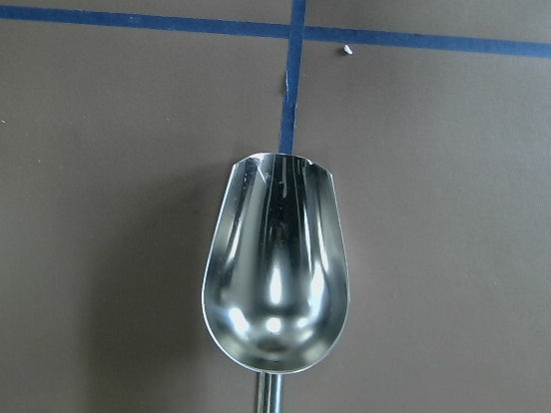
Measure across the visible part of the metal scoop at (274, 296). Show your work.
Actual span: about 18.3 cm
Edge pixels: (256, 399), (300, 157)
Apparent span = sqrt((300 - 256)^2 + (399 - 157)^2) = 246 px
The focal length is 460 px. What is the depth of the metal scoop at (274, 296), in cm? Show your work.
Depth = focal length * actual span / apparent span = 460 * 18.3 / 246 = 34.2 cm
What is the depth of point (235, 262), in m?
0.316
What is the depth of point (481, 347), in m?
0.338
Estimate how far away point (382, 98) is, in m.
0.337
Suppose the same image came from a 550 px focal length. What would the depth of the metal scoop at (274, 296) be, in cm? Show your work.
Depth = focal length * actual span / apparent span = 550 * 18.3 / 246 = 40.9 cm
